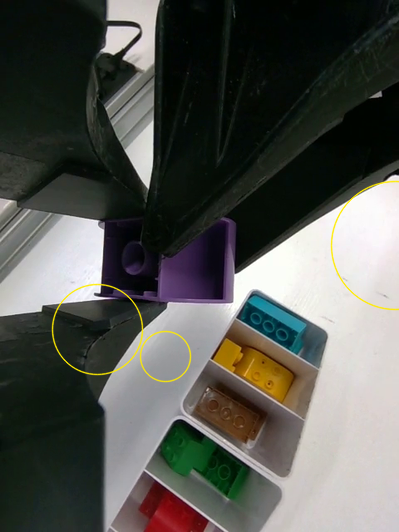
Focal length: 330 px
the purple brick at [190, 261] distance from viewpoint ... 0.128 meters
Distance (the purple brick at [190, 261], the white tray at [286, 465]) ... 0.203 meters
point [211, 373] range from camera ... 0.324 meters
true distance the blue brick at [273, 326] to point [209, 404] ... 0.110 meters
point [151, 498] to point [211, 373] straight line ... 0.134 meters
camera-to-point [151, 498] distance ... 0.314 meters
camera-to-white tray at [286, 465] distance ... 0.245 meters
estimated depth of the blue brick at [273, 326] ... 0.334 meters
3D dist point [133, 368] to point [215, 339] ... 0.103 meters
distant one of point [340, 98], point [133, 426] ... point [133, 426]
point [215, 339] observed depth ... 0.400 meters
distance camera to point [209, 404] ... 0.348 meters
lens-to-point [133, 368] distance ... 0.383 meters
